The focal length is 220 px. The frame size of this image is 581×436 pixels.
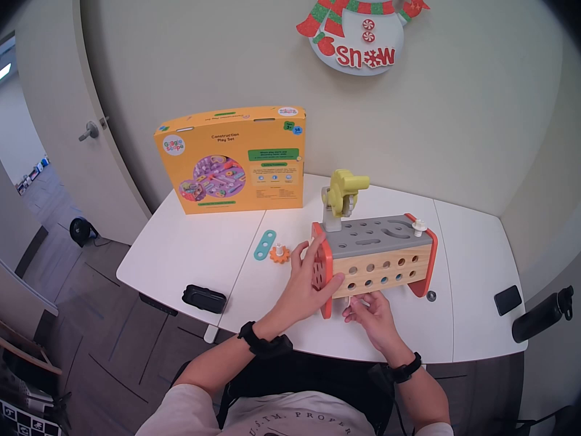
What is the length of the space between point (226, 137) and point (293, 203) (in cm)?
29.5

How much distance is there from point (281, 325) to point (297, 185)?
404mm

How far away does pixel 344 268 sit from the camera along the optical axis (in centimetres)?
38.5

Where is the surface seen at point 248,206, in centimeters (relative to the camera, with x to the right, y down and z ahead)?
(-13.2, -3.6, 69.7)

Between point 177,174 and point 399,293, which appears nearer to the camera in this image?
point 399,293

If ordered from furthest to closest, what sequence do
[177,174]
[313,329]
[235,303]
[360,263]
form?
[177,174] → [235,303] → [313,329] → [360,263]

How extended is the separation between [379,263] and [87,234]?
2.262m

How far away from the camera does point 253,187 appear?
2.121ft

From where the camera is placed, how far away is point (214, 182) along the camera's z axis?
621 millimetres

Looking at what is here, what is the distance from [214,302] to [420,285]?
505 mm

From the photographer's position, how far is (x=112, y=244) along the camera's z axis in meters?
1.463

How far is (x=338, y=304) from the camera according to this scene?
492 mm

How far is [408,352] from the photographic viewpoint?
32.4 centimetres

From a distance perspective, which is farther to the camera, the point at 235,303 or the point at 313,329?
the point at 235,303

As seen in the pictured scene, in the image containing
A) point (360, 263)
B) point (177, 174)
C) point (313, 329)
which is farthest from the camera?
point (177, 174)

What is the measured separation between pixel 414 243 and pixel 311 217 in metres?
0.352

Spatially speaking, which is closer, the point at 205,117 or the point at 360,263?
the point at 360,263

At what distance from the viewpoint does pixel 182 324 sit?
1.084 metres

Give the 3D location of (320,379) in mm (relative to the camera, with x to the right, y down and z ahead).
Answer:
(84, 432, 482)

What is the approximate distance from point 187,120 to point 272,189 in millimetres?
314

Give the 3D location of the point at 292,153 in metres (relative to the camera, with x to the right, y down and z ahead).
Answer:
(0.005, -0.166, 0.562)

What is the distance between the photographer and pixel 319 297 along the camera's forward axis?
14.30 inches

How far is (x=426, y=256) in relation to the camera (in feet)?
1.325
